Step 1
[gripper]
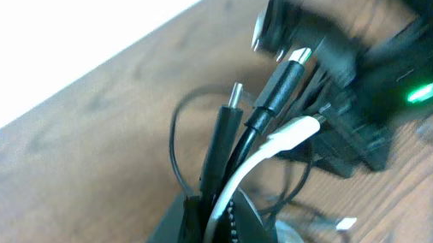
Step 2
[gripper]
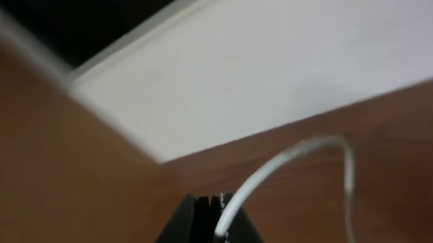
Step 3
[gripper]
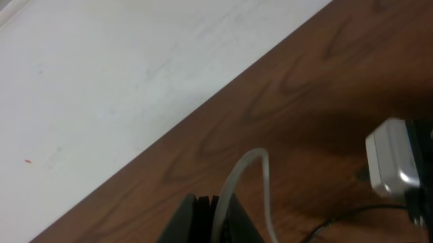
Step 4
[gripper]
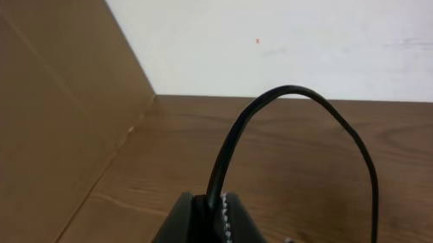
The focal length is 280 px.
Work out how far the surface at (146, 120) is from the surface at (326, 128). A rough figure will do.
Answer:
Approx. 0.47 metres
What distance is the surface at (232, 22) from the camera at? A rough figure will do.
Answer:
Approx. 0.60 metres
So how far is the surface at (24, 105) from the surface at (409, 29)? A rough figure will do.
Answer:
Approx. 0.71 metres
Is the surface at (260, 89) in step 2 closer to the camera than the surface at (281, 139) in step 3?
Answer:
No
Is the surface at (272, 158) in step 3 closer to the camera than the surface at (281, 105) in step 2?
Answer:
Yes
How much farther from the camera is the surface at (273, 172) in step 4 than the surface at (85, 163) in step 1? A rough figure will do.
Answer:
0.16 metres
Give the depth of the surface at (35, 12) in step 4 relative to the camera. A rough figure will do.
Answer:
Approx. 0.50 metres
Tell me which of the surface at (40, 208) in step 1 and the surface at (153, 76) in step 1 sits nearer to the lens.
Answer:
The surface at (40, 208) in step 1
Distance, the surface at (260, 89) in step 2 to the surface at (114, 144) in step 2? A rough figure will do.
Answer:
Approx. 0.42 metres
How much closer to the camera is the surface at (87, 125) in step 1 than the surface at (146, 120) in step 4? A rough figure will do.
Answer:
0.34 metres
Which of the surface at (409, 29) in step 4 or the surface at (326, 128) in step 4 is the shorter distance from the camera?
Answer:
The surface at (409, 29) in step 4
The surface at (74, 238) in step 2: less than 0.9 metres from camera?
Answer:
Yes
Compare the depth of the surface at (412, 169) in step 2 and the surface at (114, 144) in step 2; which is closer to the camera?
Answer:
The surface at (412, 169) in step 2
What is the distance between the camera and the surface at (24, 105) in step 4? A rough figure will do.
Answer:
Approx. 0.50 metres
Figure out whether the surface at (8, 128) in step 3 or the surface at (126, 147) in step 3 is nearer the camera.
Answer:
The surface at (8, 128) in step 3
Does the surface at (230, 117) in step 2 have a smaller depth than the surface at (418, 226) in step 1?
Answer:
No
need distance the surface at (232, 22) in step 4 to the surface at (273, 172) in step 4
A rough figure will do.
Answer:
Approx. 0.33 metres
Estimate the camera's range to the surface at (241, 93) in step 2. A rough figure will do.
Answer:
Approx. 0.63 metres
